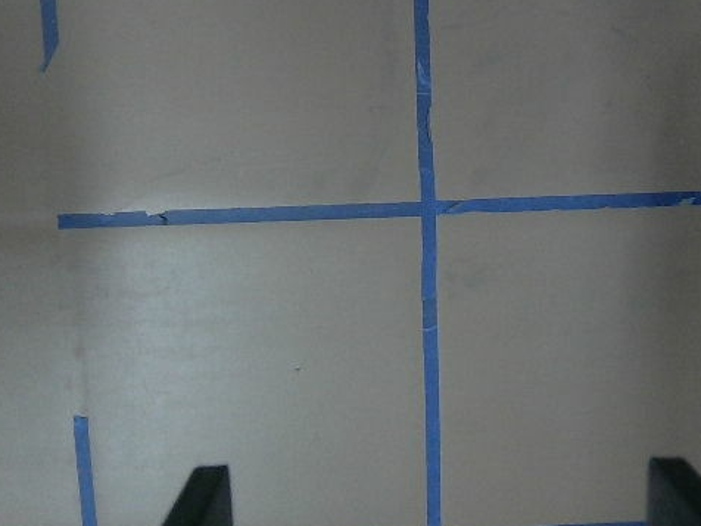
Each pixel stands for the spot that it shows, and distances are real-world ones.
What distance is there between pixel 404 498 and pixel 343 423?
71mm

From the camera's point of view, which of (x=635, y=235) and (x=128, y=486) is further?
(x=128, y=486)

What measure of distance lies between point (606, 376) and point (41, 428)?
0.40 m

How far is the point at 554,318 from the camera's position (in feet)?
1.55

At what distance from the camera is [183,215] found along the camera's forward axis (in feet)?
1.53

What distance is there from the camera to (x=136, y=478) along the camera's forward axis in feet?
1.63

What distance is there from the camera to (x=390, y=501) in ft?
1.63

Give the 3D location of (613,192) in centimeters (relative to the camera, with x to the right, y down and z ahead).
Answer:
(17.9, -4.8, 45.7)

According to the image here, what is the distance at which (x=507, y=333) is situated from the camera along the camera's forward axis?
475 millimetres

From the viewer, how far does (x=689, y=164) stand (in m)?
0.45

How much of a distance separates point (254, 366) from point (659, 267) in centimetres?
28.9

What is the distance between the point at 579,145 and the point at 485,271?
10.7 centimetres

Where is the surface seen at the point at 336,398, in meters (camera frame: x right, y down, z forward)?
(-0.010, 0.095, 0.485)

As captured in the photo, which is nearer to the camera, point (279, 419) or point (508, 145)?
point (508, 145)

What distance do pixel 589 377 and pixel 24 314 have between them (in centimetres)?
39.2

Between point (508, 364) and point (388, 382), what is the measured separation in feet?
0.28

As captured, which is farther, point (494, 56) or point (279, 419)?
point (279, 419)

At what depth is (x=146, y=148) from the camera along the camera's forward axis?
18.04 inches

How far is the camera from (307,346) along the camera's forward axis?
1.572 feet

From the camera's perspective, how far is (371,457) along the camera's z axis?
49.2cm

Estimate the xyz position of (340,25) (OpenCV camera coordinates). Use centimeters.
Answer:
(-0.6, -15.5, 44.2)
